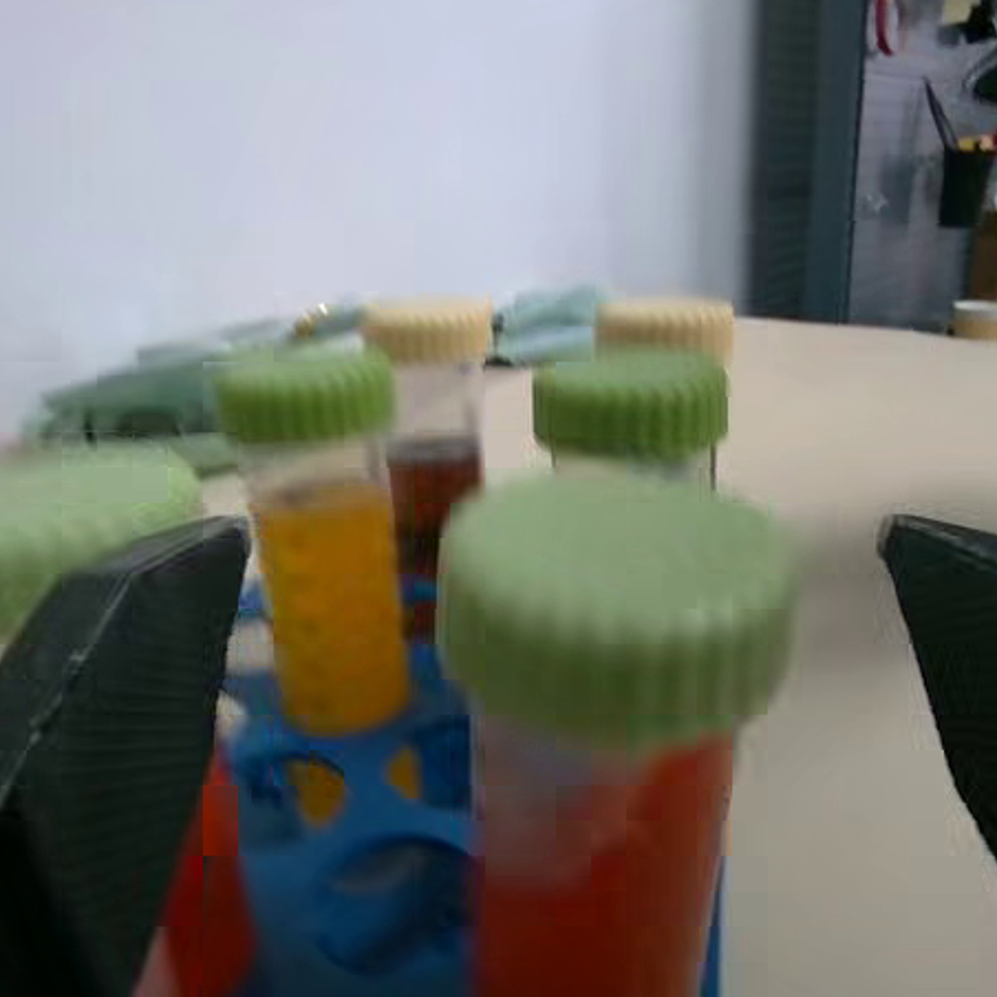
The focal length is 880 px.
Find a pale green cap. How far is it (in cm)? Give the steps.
Location: (614, 612)
Edges: (439, 590), (789, 633)
Span in the image = sqrt((789 - 439)^2 + (633 - 590)^2) = 353 px
True span: about 3.5 cm
Depth = focal length * true span / span in the image = 880 * 3.5 / 353 = 8.7 cm
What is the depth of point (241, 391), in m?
0.163
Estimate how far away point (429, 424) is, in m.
0.238
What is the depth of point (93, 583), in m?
0.073
